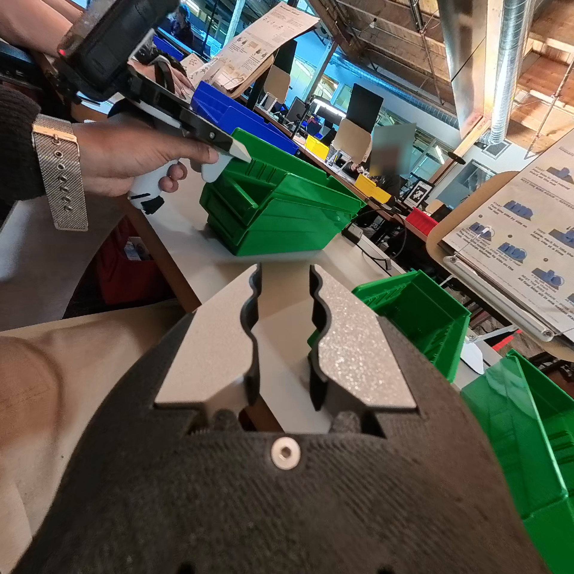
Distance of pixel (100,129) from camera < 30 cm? Yep
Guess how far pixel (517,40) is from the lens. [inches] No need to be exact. Approx. 106 in
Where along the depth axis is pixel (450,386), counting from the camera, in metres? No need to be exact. Approx. 0.07 m
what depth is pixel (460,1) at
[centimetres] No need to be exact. Approx. 268 cm
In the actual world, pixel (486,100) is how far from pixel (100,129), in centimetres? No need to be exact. Approx. 687 cm
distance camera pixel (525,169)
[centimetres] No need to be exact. Approx. 48 cm
